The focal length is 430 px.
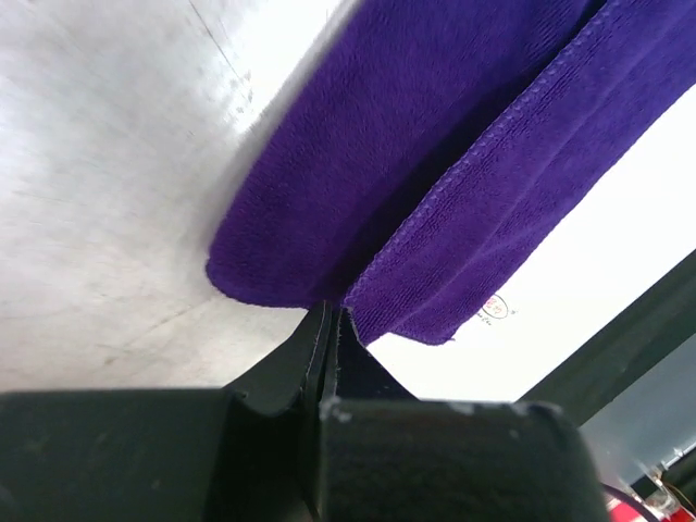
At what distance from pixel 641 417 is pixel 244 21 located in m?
0.55

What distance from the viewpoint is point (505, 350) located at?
26.9 centimetres

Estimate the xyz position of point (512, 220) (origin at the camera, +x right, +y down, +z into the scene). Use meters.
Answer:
(0.073, -0.020, 0.187)

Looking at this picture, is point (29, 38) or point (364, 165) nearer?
point (29, 38)

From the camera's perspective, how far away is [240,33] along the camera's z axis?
0.12 metres

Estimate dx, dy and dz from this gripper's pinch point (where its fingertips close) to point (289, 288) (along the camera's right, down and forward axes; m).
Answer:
(-0.017, -0.008, 0.016)

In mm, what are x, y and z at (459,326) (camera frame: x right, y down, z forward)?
(60, 32, 227)

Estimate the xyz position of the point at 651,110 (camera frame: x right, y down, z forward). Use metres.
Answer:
(0.132, -0.067, 0.182)

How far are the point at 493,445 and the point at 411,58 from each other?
0.13 metres

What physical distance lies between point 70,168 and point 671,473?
3.457ft

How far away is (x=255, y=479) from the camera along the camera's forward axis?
0.157ft

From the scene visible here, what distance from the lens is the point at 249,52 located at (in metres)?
0.12

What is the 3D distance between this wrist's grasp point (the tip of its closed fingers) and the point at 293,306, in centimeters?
2.6

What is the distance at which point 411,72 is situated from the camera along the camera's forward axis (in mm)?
136

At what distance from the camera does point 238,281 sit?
0.16 m

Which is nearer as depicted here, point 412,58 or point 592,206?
point 412,58

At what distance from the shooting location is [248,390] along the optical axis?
0.07 metres

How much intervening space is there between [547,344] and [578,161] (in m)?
0.15

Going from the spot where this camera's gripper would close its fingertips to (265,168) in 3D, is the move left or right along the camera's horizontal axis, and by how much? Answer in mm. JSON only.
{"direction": "left", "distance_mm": 21}

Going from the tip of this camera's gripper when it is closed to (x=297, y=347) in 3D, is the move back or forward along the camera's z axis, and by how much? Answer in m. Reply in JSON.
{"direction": "back", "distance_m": 0.048}

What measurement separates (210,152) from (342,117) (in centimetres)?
4.3

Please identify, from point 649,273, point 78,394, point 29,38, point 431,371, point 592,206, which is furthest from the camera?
point 649,273

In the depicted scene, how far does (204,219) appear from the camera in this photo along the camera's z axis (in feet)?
0.47

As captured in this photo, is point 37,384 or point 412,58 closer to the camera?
point 412,58

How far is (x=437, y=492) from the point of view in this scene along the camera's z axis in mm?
29

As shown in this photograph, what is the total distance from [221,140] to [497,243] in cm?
12.7

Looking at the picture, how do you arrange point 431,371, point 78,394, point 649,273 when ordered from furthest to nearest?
point 649,273, point 431,371, point 78,394
